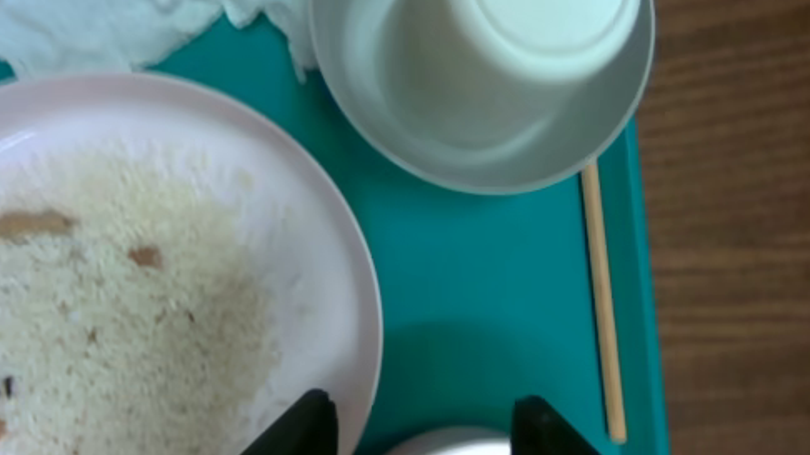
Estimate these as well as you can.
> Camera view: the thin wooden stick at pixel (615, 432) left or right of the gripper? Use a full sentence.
Compared with the jaws, the thin wooden stick at pixel (615, 432) is off to the right.
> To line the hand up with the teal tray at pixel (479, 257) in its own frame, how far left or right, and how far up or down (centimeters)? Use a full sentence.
The alignment correction needed for the teal tray at pixel (479, 257) in the gripper's own frame is 2 centimeters right and 4 centimeters down.
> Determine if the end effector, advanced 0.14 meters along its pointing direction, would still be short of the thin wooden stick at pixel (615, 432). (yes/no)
no
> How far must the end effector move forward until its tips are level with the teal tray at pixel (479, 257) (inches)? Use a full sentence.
The approach depth from the fingertips to the teal tray at pixel (479, 257) is about 5 inches.
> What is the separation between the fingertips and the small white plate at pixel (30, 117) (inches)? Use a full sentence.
The straight-line distance between the gripper tips and the small white plate at pixel (30, 117) is 7 inches.
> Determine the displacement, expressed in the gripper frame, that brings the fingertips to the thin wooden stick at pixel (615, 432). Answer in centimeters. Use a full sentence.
In the gripper's own frame, the offset from the fingertips to the thin wooden stick at pixel (615, 432) is 8 centimeters right, 11 centimeters down and 10 centimeters forward.
